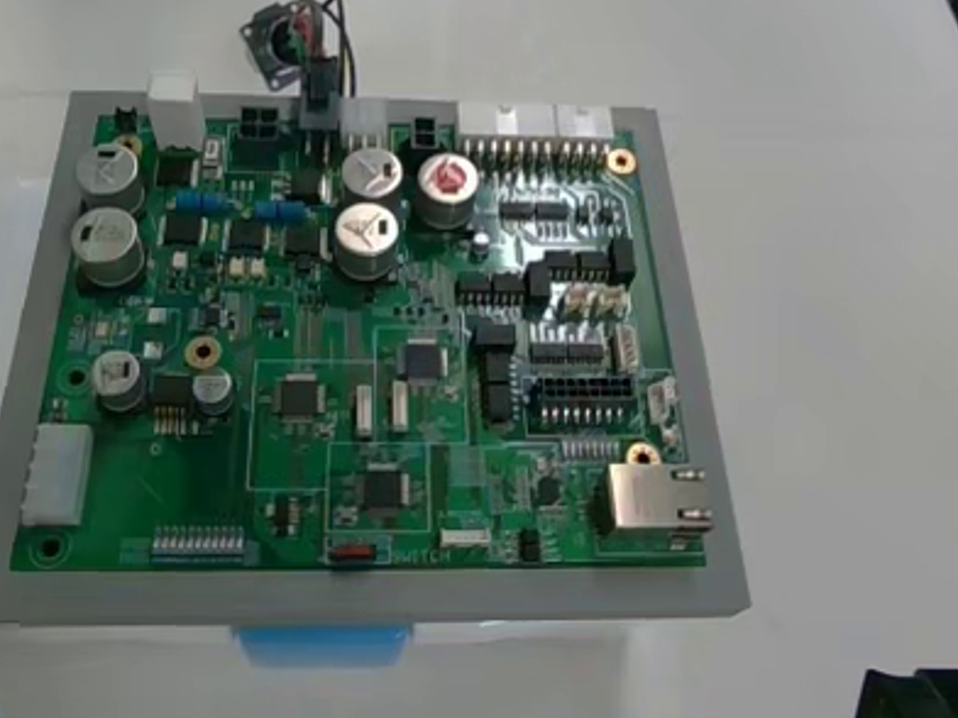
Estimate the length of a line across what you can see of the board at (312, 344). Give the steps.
Physical span ≈ 17.1 cm
Endpoints: (54, 340), (667, 351)
Apparent span = sqrt((667 - 54)^2 + (351 - 340)^2) = 613 px
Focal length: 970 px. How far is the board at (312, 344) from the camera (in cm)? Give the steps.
Depth = focal length * physical span / apparent span = 970 * 17.1 / 613 = 27.1 cm
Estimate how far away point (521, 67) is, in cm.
52.9
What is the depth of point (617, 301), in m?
0.279
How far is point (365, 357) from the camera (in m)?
0.267
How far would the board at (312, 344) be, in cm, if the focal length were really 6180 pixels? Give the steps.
Depth = focal length * physical span / apparent span = 6180 * 17.1 / 613 = 172.4 cm
